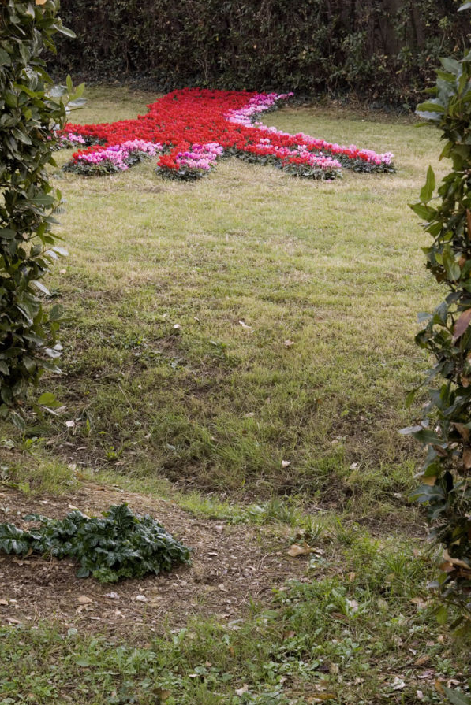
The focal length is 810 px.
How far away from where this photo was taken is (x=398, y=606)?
3212 millimetres

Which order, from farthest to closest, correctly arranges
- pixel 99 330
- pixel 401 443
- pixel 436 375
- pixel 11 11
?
1. pixel 99 330
2. pixel 401 443
3. pixel 11 11
4. pixel 436 375

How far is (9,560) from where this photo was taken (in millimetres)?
3442

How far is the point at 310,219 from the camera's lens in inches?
328

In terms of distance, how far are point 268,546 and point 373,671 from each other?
1048mm

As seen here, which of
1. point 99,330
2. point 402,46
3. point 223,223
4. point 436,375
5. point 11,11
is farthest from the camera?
point 402,46

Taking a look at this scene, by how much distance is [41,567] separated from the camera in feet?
11.2

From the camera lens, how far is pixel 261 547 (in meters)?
3.79

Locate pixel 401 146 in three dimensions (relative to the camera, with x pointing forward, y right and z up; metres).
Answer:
(12.17, 2.50, 3.10)

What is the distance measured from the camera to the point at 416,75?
14822 millimetres

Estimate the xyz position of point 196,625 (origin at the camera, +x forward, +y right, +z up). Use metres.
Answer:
(3.10, -0.15, -1.05)

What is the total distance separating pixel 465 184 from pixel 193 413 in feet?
10.1

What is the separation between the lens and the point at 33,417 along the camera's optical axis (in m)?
5.14

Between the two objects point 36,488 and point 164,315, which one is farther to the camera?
point 164,315

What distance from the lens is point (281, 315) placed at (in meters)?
6.02

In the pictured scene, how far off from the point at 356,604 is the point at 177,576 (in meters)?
0.79

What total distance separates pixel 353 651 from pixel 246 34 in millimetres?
14930

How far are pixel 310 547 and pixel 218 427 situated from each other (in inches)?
50.8

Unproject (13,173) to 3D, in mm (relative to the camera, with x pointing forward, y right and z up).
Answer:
(3886, -1050, 845)

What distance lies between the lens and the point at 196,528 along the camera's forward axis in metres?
3.95

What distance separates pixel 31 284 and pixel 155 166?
654 cm

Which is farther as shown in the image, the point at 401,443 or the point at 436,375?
the point at 401,443

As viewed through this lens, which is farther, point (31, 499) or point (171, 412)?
point (171, 412)
